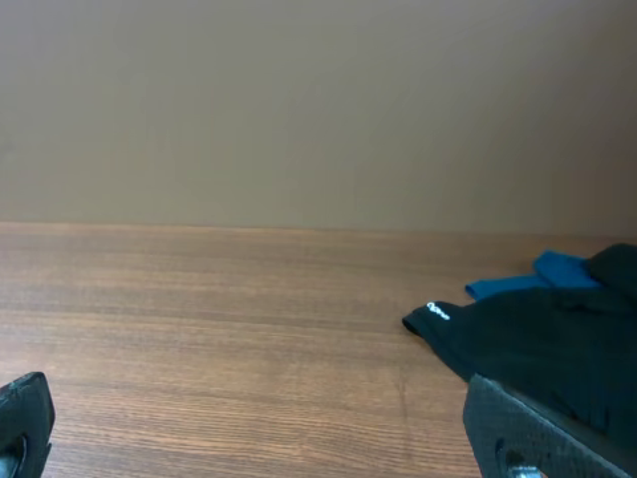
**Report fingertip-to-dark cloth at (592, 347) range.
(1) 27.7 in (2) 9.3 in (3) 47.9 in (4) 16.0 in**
(4)

